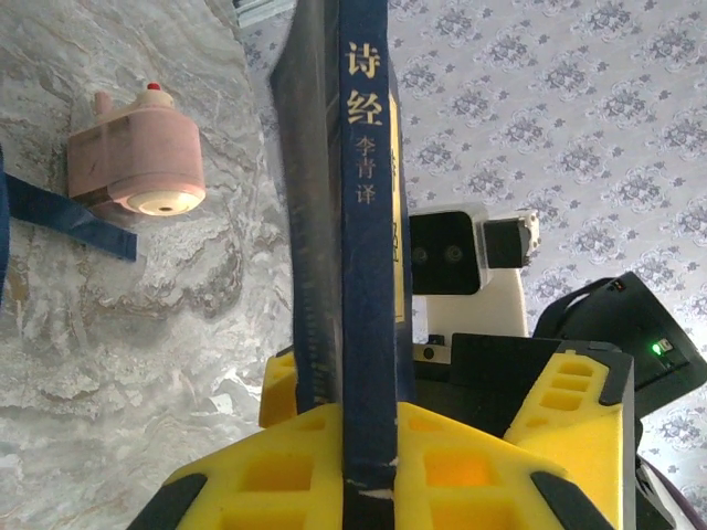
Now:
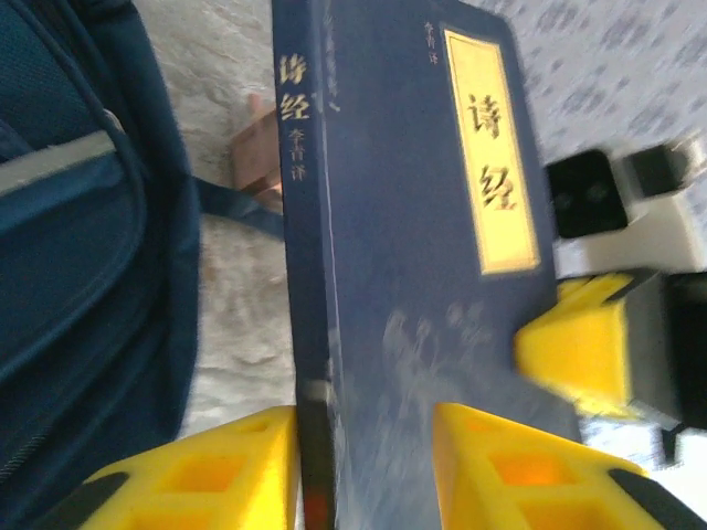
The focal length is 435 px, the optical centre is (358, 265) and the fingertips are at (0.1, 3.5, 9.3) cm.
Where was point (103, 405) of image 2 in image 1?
out of view
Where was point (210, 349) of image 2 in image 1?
[10, 383]
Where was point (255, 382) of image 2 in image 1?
[69, 421]
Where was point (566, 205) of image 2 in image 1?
[421, 260]
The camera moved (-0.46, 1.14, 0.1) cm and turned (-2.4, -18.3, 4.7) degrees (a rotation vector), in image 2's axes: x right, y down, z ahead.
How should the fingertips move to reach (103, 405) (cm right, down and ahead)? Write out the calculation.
In image 1: out of view, so can't triangulate
Estimated depth ≈ 17.8 cm
Right of the camera ≈ -10.6 cm
Down from the camera ≈ 5.8 cm
Offset = (right, down, depth) - fingertips = (-10.6, 5.8, 17.8) - (0.1, 3.5, 9.3) = (-10.7, 2.3, 8.5) cm
Between the fingers? no
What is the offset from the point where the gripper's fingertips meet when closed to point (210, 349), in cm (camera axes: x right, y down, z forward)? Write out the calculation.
In image 1: (10, 383)
Lens distortion: small, but the point shifts too little to triangulate reliably
Estimated depth ≈ 29.8 cm
Right of the camera = (x - centre x) * depth / focal length = (210 - 358) * 29.8 / 435 = -10.1 cm
Down from the camera = (y - centre y) * depth / focal length = (349 - 265) * 29.8 / 435 = 5.8 cm
Offset = (right, down, depth) - fingertips = (-10.1, 5.8, 29.8) - (0.1, 3.5, 9.3) = (-10.2, 2.3, 20.5) cm
Between the fingers? no
